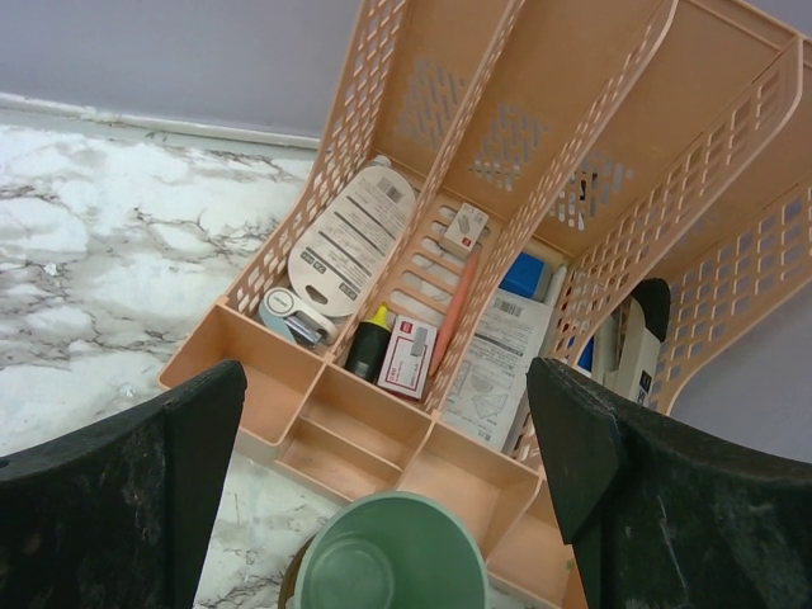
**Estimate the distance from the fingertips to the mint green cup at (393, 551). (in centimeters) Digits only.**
21.6

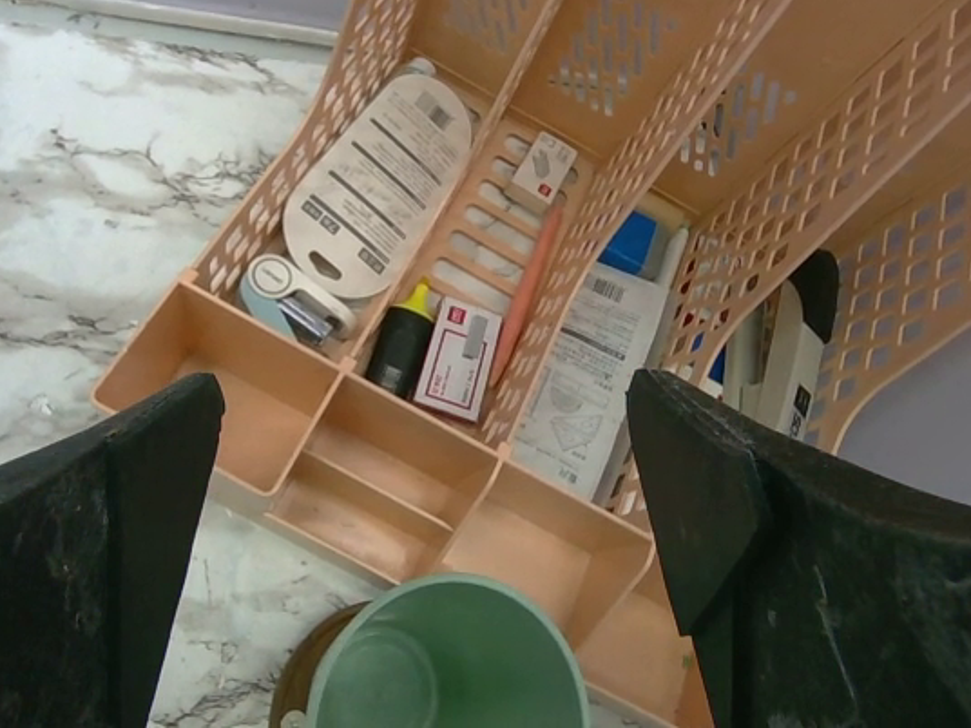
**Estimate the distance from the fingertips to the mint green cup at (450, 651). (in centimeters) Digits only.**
20.2

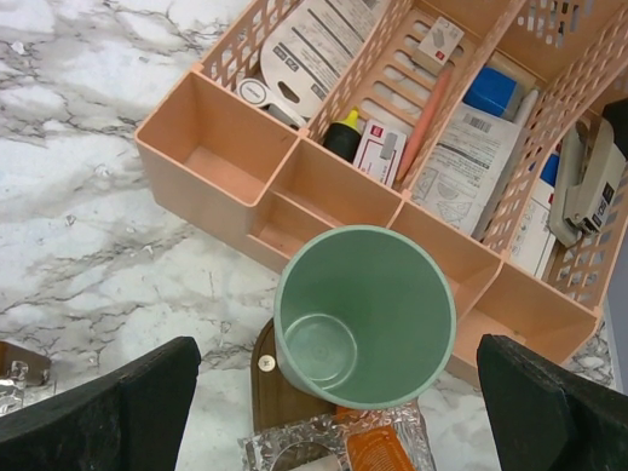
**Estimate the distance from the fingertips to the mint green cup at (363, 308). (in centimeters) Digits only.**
16.1

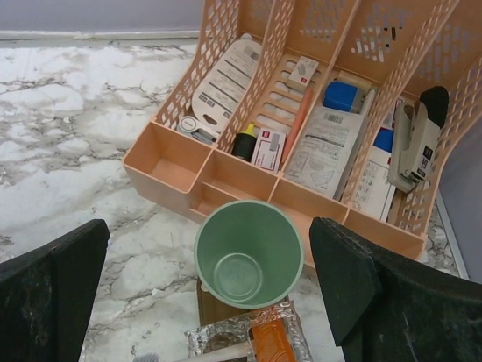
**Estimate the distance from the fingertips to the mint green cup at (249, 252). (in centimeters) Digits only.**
25.0

